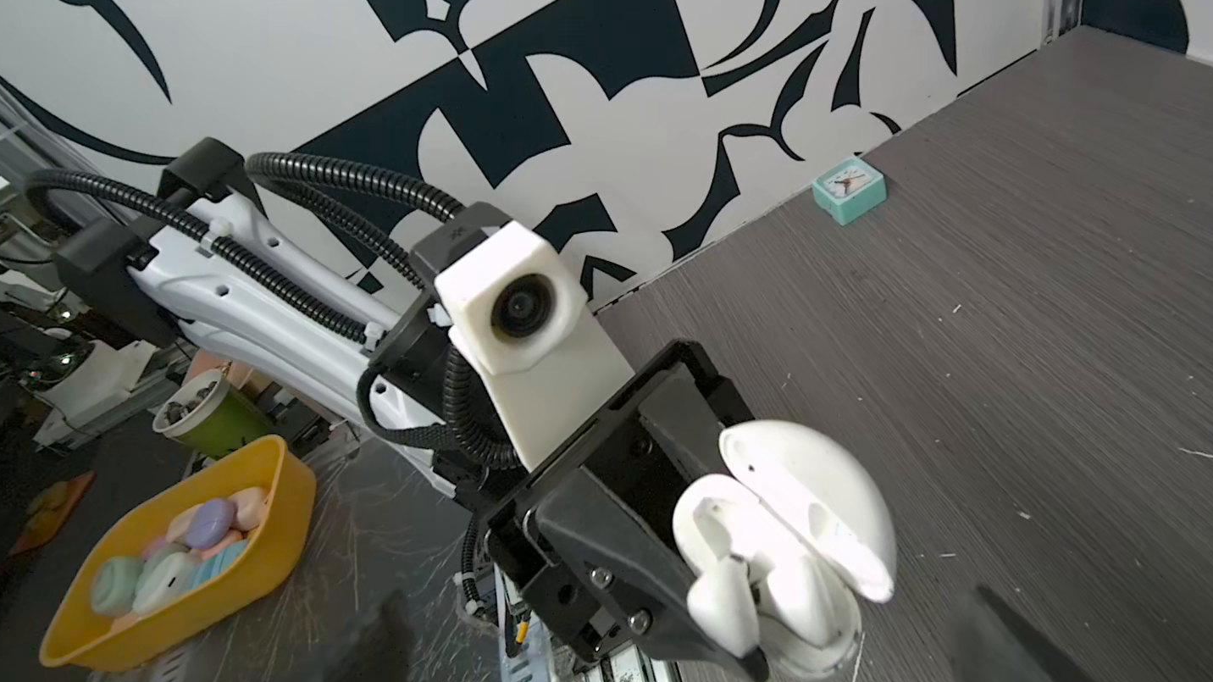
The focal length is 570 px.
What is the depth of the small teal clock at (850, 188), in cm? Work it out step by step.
Physical size ≈ 6.9 cm
Edges: (822, 207), (878, 171)
Apparent size = √((878 - 822)² + (207 - 171)²) = 67 px
Distance from the camera = focal length · physical size / apparent size = 570 · 6.9 / 67 = 58.7 cm
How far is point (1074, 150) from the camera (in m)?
0.577
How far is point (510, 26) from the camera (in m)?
0.553
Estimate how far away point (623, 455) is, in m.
0.188
